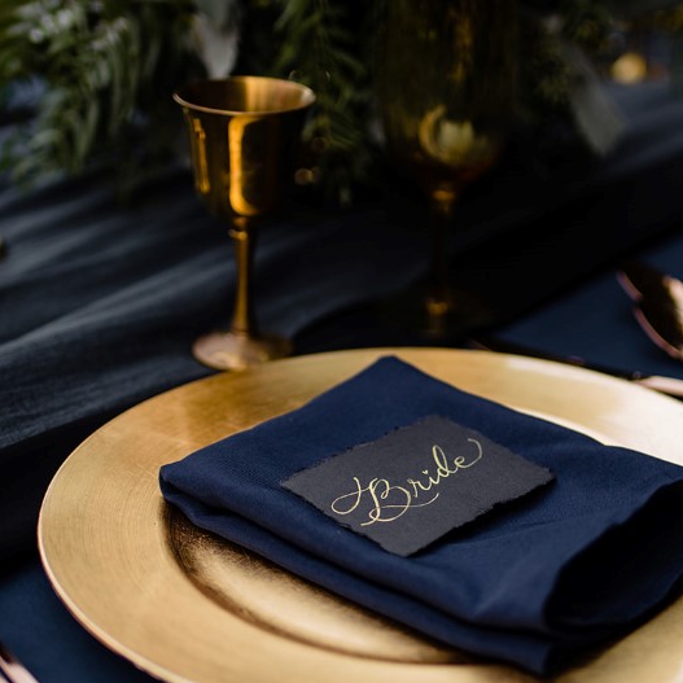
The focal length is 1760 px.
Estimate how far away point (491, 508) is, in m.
0.75
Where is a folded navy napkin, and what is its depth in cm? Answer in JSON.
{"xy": [498, 550], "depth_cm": 71.9}
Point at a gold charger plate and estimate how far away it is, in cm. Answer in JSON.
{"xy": [363, 651], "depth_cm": 69.1}
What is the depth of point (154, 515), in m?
0.76
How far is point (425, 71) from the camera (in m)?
0.93
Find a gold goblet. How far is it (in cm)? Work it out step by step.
Position in the image: (244, 187)
Endpoints: (239, 367), (246, 75)
Apparent size = √((246 - 239)² + (367 - 75)²) = 292 px
True size ≈ 14.7 cm
Depth = focal length × true size / apparent size = 1760 × 14.7 / 292 = 88.6 cm
